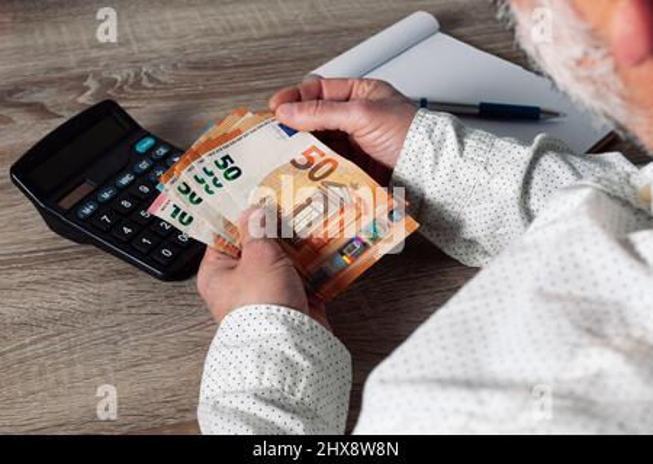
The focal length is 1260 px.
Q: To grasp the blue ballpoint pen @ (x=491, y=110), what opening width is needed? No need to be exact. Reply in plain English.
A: Around 0.01 m across.
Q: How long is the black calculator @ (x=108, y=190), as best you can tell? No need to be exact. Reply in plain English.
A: My estimate is 0.14 m.
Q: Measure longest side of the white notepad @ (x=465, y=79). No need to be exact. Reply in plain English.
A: Roughly 0.21 m at its longest.
